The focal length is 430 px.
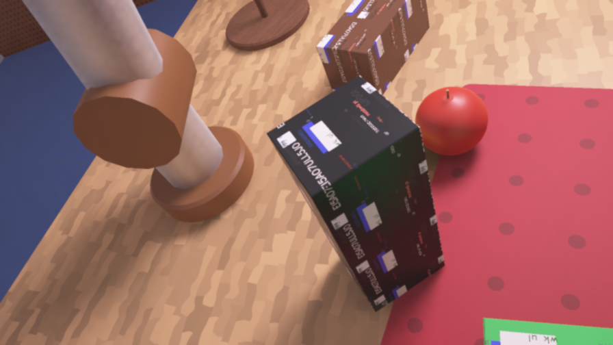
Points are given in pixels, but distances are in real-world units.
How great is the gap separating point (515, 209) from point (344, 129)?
0.218 m

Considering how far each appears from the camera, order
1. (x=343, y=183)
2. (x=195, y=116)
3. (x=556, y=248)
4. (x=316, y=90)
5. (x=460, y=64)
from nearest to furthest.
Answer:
1. (x=343, y=183)
2. (x=556, y=248)
3. (x=195, y=116)
4. (x=460, y=64)
5. (x=316, y=90)

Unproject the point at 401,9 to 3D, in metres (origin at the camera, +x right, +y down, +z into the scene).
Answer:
(0.115, -0.196, 0.512)

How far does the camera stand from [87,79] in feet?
1.233

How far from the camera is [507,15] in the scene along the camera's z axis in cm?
55.1

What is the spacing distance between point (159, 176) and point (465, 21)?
0.448 meters

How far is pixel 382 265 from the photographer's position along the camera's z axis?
1.062 ft

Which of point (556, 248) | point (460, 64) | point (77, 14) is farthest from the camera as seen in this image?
point (460, 64)

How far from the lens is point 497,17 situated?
1.822 ft

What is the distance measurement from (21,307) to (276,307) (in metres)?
0.336

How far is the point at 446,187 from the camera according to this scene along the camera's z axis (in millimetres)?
424

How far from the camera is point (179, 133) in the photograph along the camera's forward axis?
15.98 inches

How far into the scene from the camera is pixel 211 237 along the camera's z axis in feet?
1.595

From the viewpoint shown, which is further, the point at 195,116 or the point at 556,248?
the point at 195,116

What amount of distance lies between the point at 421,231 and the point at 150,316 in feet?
0.992

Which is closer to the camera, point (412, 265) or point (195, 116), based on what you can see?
point (412, 265)

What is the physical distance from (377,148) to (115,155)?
296 mm

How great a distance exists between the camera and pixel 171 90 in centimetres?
40.8

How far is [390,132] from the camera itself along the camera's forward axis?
9.69 inches

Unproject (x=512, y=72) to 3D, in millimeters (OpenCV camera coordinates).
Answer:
(237, -115, 491)

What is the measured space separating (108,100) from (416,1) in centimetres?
38.3

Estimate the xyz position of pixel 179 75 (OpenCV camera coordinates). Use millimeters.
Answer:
(-128, -98, 429)
